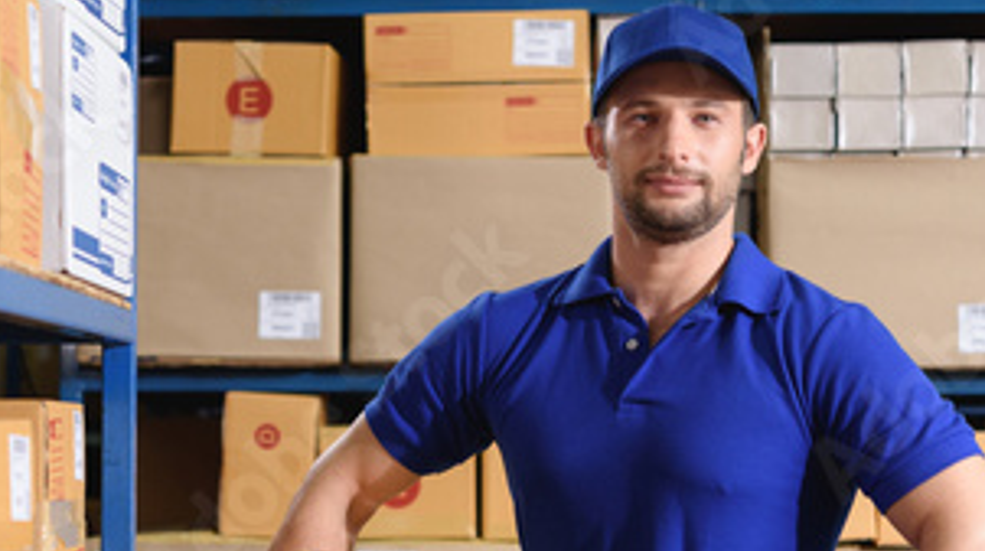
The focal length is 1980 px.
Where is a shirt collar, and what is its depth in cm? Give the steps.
Pixel: (732, 285)
Edges: (572, 278), (784, 278)
Span in the image = 784 - 572 = 212 px
Real span: about 23.7 cm
Depth = focal length * real span / span in the image = 1980 * 23.7 / 212 = 221.3 cm
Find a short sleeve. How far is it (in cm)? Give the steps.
Pixel: (878, 409)
Edges: (826, 321), (924, 480)
Span in the image = sqrt((924 - 826)^2 + (480 - 321)^2) = 187 px
Real span: about 20.0 cm
Depth = focal length * real span / span in the image = 1980 * 20.0 / 187 = 211.8 cm
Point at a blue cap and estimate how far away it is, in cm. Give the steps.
Pixel: (676, 47)
Edges: (605, 47), (748, 50)
Span in the image = sqrt((748 - 605)^2 + (50 - 47)^2) = 143 px
Real span: about 16.4 cm
Depth = focal length * real span / span in the image = 1980 * 16.4 / 143 = 227.1 cm
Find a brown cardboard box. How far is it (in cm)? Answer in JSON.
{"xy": [921, 249], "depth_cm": 287.6}
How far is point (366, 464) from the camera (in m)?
2.374
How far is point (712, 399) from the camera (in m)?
2.148
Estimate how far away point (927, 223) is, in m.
2.879
